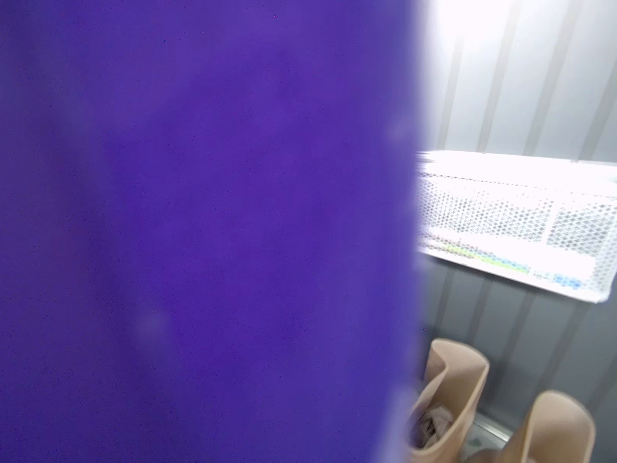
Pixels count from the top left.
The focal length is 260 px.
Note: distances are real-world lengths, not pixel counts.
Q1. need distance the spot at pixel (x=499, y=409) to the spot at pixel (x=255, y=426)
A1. Looks like 680mm.

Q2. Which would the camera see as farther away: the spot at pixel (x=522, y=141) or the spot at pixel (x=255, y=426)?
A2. The spot at pixel (x=522, y=141) lies farther out.

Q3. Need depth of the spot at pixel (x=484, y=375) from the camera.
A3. Its depth is about 314mm.

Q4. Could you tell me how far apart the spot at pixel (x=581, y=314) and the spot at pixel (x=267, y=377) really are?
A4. 541mm or so.

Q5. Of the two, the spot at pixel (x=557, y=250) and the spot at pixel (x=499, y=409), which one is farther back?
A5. It would be the spot at pixel (x=499, y=409).

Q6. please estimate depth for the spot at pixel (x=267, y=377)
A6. Around 96mm.

